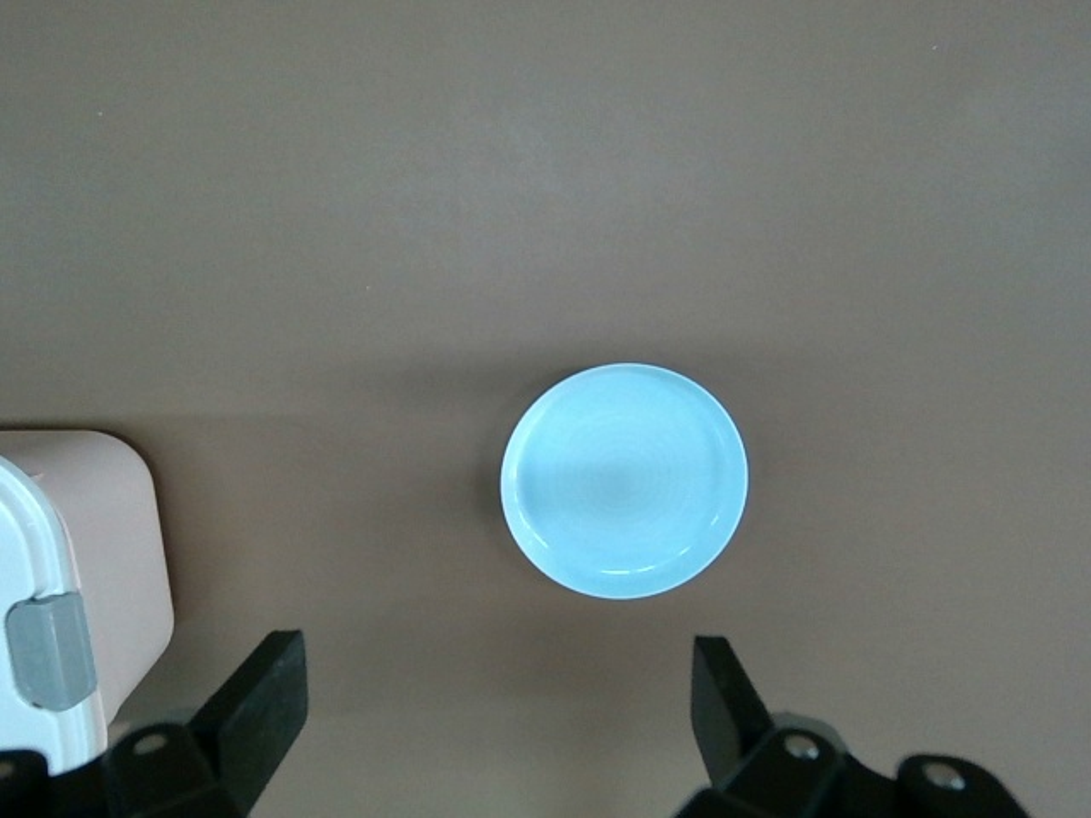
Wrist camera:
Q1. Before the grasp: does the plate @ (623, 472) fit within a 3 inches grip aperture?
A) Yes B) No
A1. B

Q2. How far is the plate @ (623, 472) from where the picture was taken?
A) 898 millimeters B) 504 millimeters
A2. B

